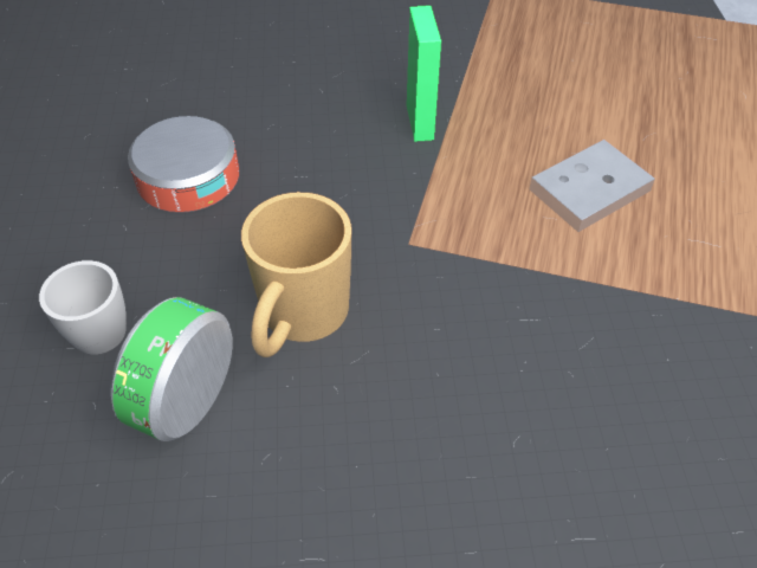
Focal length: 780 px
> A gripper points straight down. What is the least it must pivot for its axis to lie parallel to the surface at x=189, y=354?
0°.
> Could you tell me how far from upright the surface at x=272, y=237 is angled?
3°.
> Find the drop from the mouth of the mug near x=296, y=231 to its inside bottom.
0.08 meters.
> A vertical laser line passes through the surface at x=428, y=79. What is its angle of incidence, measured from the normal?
90°.
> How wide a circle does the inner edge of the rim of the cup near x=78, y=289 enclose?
0.04 meters.
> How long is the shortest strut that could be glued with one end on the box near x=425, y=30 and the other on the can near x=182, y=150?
0.15 meters.
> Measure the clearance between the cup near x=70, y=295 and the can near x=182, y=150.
0.09 meters.
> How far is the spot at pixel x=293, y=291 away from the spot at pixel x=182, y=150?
0.19 meters.
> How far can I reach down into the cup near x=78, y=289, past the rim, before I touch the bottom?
0.05 meters.
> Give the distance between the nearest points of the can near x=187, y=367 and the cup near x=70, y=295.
0.05 meters.
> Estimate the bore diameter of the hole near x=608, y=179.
0.01 meters.
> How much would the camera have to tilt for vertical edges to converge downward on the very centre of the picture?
39°.
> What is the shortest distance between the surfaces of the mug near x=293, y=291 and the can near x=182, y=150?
0.09 meters.
